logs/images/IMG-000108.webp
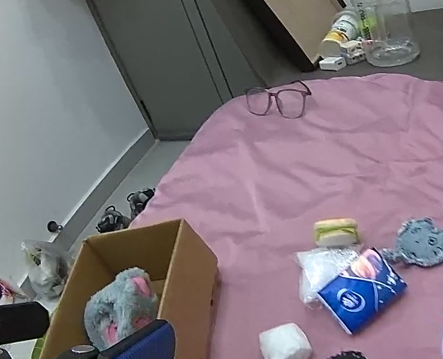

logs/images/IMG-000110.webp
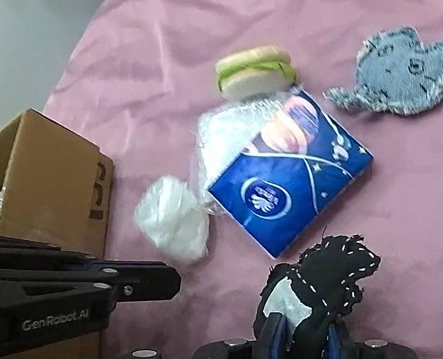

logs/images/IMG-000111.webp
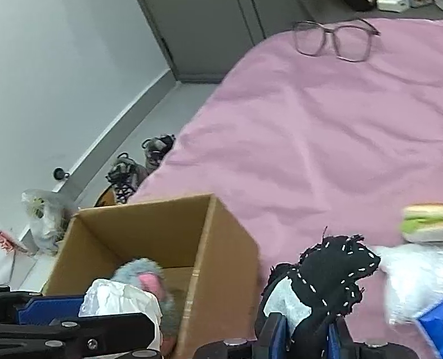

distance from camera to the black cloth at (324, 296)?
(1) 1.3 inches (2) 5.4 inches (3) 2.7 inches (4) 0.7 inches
(2)
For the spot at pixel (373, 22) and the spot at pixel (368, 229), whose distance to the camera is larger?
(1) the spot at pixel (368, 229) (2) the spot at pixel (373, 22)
(2)
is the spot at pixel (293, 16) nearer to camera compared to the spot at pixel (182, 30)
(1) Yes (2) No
(1)
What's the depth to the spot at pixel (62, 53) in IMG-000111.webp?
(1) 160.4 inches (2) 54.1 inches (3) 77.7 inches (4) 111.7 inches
(2)
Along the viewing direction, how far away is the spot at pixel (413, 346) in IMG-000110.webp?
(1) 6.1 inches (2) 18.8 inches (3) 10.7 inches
(1)
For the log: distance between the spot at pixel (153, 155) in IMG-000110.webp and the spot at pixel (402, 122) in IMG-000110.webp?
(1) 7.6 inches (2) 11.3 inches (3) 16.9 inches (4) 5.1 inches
(1)
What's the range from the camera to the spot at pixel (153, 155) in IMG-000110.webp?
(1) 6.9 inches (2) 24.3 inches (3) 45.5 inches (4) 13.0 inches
(4)
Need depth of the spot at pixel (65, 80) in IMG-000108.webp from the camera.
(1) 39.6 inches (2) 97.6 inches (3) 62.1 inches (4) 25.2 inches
(3)
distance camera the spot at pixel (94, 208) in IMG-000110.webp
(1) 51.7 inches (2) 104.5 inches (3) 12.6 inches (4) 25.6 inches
(3)
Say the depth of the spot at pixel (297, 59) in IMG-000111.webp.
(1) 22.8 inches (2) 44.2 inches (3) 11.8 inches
(1)
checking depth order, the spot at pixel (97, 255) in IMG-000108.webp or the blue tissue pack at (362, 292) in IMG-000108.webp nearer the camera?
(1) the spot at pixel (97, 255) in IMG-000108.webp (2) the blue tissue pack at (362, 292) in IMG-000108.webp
(2)
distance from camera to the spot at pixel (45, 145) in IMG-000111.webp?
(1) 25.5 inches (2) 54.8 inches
(2)
